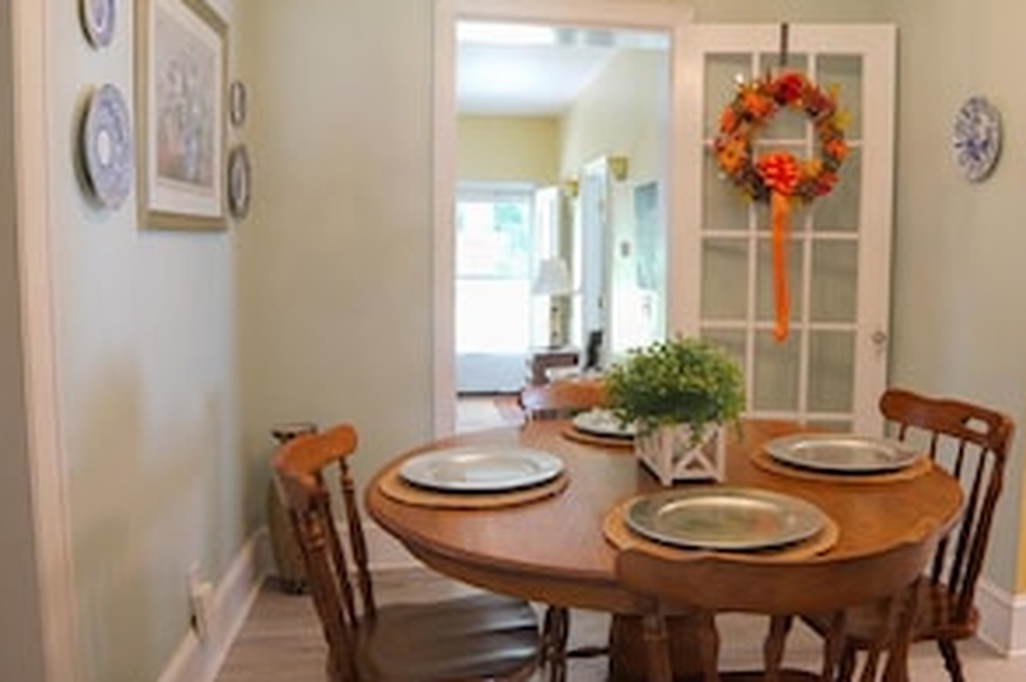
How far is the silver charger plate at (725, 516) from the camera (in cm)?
155.8
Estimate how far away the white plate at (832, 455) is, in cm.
204.9
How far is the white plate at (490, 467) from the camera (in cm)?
183.5
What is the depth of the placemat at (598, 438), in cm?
219.5
